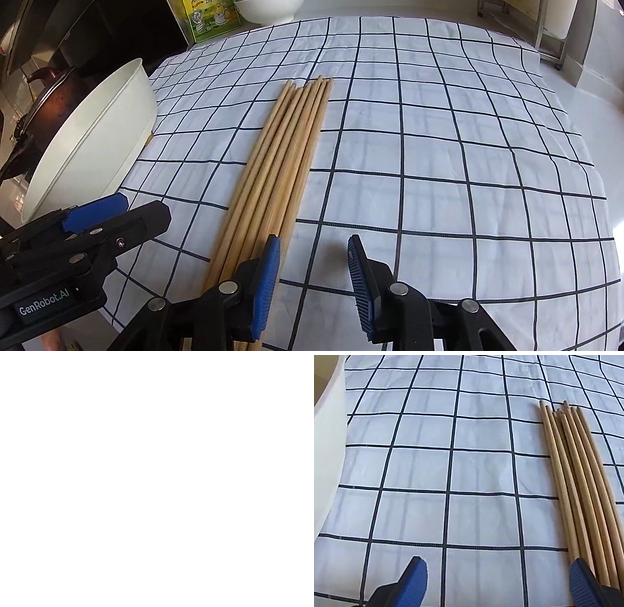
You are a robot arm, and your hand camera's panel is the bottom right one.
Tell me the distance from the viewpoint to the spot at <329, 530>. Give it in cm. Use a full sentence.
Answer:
In this image, the depth of the spot at <329, 530> is roughly 15.7 cm.
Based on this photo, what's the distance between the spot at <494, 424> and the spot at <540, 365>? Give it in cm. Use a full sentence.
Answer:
A string stretched from the spot at <494, 424> to the spot at <540, 365> would measure 13.6 cm.
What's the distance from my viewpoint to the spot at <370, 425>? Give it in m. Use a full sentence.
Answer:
Seen from the camera, the spot at <370, 425> lies at a depth of 0.216 m.
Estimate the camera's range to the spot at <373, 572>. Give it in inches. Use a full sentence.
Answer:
The estimated depth of the spot at <373, 572> from the camera is 5.7 in.
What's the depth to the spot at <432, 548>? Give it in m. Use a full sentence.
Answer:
Along the camera's viewing axis, the spot at <432, 548> is 0.157 m out.
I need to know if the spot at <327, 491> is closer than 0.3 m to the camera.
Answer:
Yes
